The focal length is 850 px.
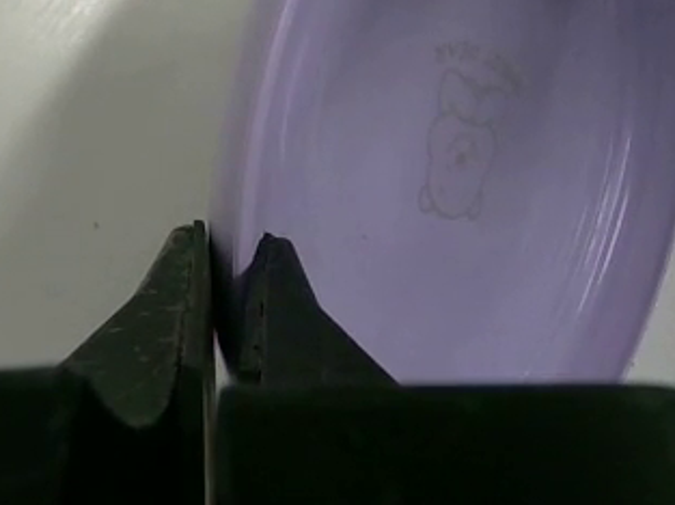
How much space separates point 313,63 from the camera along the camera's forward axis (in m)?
0.17

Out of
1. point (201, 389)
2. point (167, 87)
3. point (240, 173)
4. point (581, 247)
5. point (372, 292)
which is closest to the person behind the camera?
point (201, 389)

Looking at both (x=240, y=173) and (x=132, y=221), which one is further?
(x=132, y=221)

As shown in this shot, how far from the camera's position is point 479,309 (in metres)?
0.24

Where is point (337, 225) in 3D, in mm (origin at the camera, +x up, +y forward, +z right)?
(6, 187, 0)

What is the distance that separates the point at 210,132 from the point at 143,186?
3.2 cm

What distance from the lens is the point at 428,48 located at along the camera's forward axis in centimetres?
19.7

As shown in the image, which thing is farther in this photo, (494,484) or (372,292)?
(372,292)

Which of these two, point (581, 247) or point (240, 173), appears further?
point (581, 247)

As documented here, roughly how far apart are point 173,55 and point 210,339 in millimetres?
226

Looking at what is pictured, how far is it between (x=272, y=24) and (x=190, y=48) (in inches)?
7.47

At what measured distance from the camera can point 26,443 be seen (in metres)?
0.03

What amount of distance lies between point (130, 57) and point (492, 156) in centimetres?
14.3

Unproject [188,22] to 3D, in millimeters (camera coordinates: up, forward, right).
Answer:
(84, 301, -55)

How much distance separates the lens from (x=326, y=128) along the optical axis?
177 mm

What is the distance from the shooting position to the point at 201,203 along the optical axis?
0.32m

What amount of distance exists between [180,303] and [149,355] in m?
0.02

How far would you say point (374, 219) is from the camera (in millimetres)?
198

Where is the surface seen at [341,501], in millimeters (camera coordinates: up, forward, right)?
(-9, 33, 0)

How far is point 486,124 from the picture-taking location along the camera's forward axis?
8.71 inches

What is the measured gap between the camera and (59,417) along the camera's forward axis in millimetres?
38

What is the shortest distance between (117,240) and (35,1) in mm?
91

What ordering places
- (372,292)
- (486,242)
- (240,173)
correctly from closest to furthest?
(240,173) < (372,292) < (486,242)
